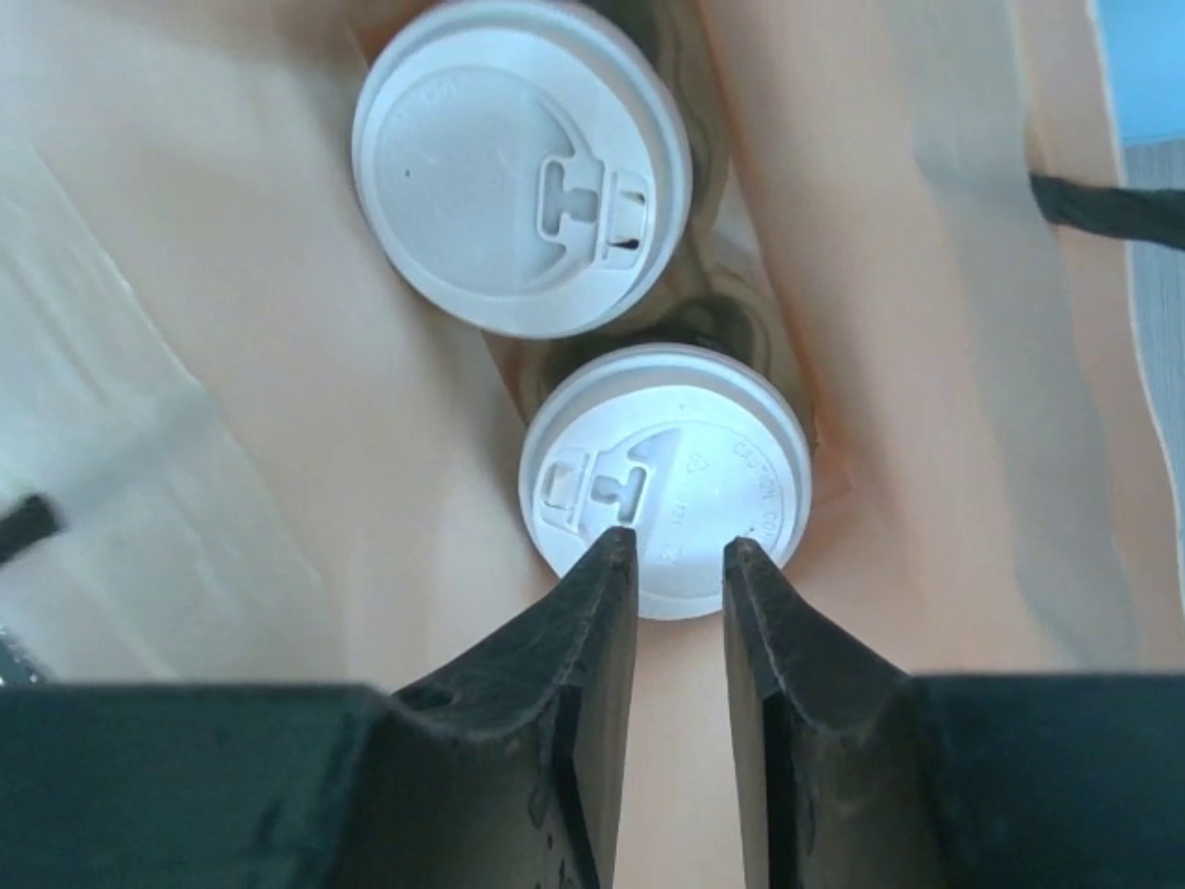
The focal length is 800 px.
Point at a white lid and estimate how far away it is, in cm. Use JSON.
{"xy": [521, 137], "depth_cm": 20.7}
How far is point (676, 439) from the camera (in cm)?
23.7
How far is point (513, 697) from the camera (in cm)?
7.5
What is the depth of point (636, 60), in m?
0.209
